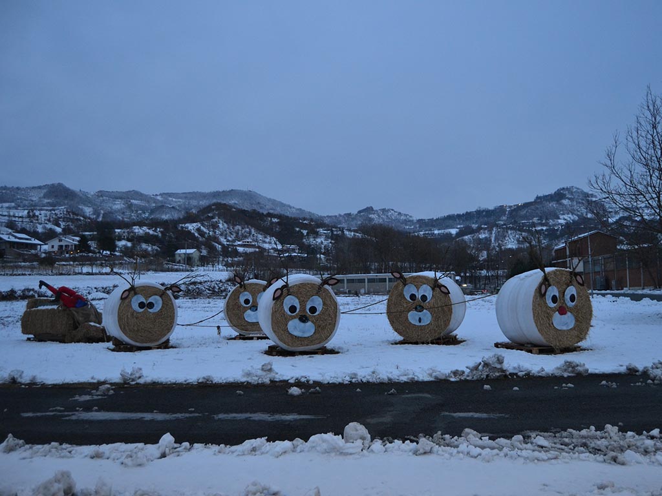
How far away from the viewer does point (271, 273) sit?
1478 inches

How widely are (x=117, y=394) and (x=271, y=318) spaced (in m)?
4.44

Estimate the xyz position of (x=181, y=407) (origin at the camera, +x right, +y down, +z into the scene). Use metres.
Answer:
(-2.24, 2.40, 7.58)

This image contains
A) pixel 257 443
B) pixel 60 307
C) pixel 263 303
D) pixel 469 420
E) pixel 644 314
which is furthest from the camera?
pixel 644 314

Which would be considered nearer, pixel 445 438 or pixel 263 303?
pixel 445 438

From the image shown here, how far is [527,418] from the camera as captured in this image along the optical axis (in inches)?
257

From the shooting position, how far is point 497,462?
15.7 feet

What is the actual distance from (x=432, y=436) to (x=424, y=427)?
1.54 ft

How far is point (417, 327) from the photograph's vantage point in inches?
557

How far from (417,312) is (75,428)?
9618mm

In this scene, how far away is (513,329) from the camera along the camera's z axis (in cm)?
1248

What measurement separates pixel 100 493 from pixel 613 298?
32981mm

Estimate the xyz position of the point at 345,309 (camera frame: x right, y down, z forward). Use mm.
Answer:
(884, 3750, 30750)

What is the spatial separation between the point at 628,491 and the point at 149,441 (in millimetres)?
4821

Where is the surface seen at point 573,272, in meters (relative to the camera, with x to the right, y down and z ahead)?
(6.01, 0.60, 12.53)

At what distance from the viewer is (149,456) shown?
5.03m

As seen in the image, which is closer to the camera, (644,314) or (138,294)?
(138,294)

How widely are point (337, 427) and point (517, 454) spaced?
2178 mm

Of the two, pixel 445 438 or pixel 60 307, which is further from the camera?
pixel 60 307

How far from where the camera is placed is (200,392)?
879 centimetres

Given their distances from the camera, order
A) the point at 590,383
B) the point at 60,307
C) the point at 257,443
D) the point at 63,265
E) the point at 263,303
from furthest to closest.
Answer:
1. the point at 63,265
2. the point at 60,307
3. the point at 263,303
4. the point at 590,383
5. the point at 257,443

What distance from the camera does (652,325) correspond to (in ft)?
56.2

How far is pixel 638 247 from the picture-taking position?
18719mm
